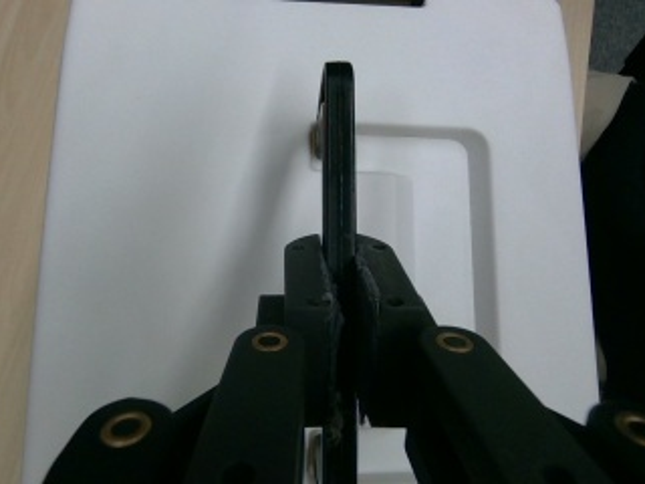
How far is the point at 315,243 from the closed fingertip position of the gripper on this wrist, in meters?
0.010

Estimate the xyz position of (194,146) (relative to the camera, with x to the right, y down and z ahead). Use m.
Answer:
(-0.054, -0.040, 0.181)

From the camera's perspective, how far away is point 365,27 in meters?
0.199

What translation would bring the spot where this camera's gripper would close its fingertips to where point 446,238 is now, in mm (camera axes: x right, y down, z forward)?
(52, -9, 84)

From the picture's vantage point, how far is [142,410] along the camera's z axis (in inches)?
2.35

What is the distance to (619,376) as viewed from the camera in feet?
1.384

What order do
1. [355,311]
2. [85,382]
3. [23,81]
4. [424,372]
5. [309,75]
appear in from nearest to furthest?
[424,372] < [355,311] < [85,382] < [309,75] < [23,81]

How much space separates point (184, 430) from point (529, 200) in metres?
0.183

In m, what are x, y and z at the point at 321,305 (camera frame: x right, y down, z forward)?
(0.000, 0.012, 0.081)

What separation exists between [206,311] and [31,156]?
0.289 metres

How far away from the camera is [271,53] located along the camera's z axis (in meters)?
0.191

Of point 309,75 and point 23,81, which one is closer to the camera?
point 309,75

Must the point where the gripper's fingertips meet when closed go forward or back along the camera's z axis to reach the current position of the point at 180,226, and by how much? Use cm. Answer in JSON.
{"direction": "forward", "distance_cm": 6.2}

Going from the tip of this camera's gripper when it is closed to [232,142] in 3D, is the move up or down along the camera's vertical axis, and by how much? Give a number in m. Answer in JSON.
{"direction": "up", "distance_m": 0.050}

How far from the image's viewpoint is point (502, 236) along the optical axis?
0.196 meters

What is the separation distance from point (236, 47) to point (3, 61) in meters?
0.318

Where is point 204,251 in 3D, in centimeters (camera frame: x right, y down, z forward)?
(-4.8, 0.4, 17.6)

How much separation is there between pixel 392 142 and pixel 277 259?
0.245 ft

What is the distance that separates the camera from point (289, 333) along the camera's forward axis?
7.5 cm

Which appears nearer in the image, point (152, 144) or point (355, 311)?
point (355, 311)

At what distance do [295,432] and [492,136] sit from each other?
18.2 cm

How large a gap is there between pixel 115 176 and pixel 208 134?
0.042 meters

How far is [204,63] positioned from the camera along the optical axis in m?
0.185

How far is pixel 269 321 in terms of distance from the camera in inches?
3.49

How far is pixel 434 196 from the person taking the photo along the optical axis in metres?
0.200

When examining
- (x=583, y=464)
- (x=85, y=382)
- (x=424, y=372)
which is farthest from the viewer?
(x=85, y=382)

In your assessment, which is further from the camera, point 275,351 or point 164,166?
point 164,166
